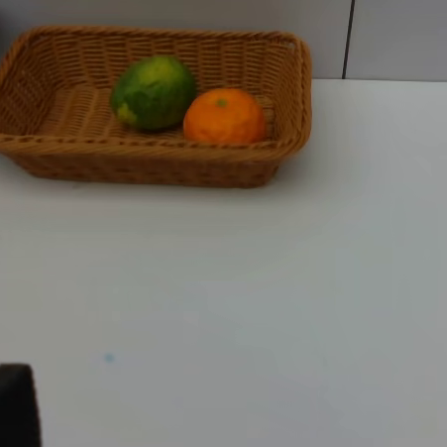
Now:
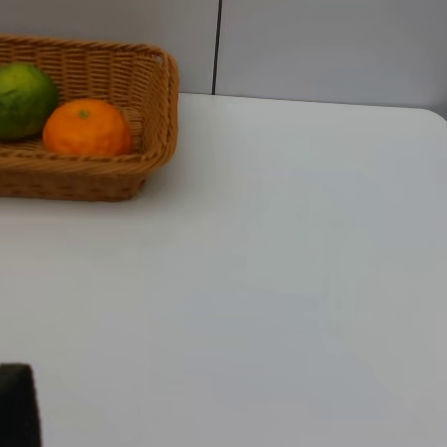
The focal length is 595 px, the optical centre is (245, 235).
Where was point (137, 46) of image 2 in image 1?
[270, 33]
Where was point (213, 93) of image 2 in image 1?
[345, 77]
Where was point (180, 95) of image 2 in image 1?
[314, 81]
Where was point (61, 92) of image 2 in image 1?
[198, 83]
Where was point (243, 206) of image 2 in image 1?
[377, 193]
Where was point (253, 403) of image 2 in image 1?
[392, 394]
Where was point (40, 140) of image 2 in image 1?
[180, 129]
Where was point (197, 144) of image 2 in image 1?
[328, 129]
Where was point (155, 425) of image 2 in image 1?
[293, 409]
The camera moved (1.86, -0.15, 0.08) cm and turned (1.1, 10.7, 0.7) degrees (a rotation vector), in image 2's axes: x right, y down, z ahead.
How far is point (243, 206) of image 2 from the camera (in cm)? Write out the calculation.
In image 1: (377, 193)
Lens distortion: small
With the camera's turn undone = (377, 193) rotated by (-1.1, -10.7, -0.7) degrees = (263, 204)
Disparity in x = 263 - 243 = 20 px
Pixels from centre = 263 - 245 = 18 px
Depth = (focal length * move right - pixels from centre * move ahead) / disparity = (595 * 1.86 - 18 * 0.08) / 20 = (1106.7 - 1.44) / 20 = 1105.26 / 20 = 55.3 cm
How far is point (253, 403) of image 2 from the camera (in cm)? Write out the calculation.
In image 1: (392, 394)
Lens distortion: small
With the camera's turn undone = (392, 394) rotated by (-1.1, -10.7, -0.7) degrees = (280, 401)
Disparity in x = 280 - 253 = 27 px
Pixels from centre = 280 - 245 = 35 px
Depth = (focal length * move right - pixels from centre * move ahead) / disparity = (595 * 1.86 - 35 * 0.08) / 27 = (1106.7 - 2.8) / 27 = 1103.9 / 27 = 40.9 cm
